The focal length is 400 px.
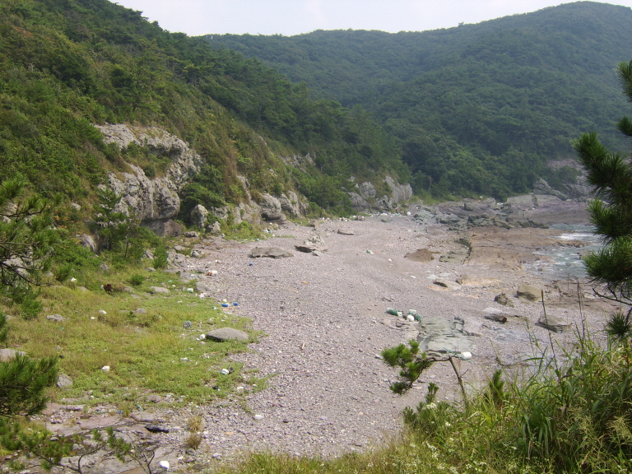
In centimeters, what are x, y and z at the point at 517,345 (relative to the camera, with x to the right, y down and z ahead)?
(575, 309, 1155)

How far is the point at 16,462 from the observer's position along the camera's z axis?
4.72 metres

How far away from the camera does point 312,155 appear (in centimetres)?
4319

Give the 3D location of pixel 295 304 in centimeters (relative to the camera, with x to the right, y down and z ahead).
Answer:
(-67, 225, 1341)

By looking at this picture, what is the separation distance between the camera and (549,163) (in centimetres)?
6231

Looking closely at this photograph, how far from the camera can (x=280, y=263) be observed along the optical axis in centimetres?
1808

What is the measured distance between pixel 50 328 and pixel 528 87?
283ft

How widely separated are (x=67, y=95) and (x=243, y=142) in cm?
1415

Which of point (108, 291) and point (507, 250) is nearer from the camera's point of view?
point (108, 291)

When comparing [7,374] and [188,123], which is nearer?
[7,374]

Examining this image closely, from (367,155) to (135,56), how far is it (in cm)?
2833

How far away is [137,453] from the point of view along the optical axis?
5863mm

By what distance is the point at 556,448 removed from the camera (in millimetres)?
3613

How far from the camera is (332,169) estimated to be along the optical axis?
43656mm

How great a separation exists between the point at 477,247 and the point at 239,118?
2282 cm

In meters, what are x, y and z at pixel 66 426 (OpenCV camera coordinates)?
(-3.78, 2.87, 6.12)

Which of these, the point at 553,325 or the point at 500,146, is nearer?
the point at 553,325

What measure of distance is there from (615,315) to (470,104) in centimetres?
7361

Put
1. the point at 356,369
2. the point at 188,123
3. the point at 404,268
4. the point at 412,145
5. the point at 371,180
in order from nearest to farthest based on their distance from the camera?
1. the point at 356,369
2. the point at 404,268
3. the point at 188,123
4. the point at 371,180
5. the point at 412,145

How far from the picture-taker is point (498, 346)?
11.1 m

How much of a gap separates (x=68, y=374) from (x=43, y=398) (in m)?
4.22

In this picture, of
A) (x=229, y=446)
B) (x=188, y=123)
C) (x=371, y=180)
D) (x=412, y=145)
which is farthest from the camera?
(x=412, y=145)

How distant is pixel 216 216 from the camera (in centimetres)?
2312
